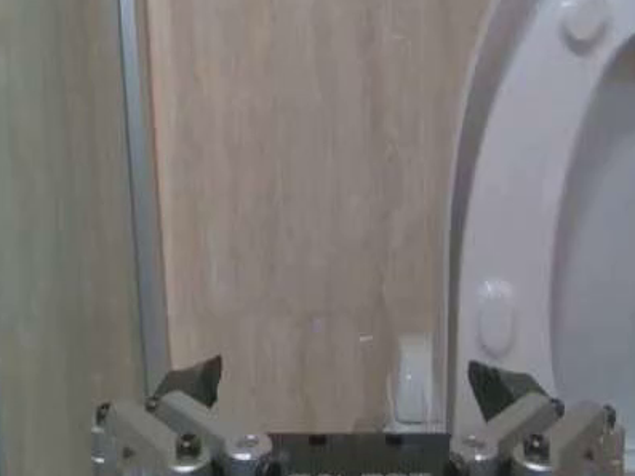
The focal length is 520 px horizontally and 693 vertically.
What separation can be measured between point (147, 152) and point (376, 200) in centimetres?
37.2

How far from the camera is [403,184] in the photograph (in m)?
0.84

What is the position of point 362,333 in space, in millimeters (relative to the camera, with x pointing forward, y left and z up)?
(868, -77, -118)

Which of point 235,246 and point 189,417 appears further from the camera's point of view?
point 235,246

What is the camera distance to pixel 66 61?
678mm

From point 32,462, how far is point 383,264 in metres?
0.52

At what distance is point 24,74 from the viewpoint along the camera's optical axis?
1.914ft

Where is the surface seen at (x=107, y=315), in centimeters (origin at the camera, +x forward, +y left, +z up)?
(79.3, 31.3, -8.7)

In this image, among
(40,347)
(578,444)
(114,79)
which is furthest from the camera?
(114,79)

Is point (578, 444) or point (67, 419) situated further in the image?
point (67, 419)

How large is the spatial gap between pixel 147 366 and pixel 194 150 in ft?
0.92

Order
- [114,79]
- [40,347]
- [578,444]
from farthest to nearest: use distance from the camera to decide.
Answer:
[114,79] → [40,347] → [578,444]

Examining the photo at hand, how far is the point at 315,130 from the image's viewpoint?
0.83 m

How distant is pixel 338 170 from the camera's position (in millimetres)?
837

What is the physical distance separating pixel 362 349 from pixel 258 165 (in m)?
0.28

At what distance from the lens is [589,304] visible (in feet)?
1.81

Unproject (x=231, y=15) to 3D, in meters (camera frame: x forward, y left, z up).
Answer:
(0.816, 0.134, 0.264)

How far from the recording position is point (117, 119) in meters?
0.80

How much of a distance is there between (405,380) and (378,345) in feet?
0.60

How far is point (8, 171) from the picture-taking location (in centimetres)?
54.8

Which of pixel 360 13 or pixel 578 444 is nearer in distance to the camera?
pixel 578 444

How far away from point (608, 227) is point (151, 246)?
658mm

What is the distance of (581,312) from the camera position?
0.55 metres
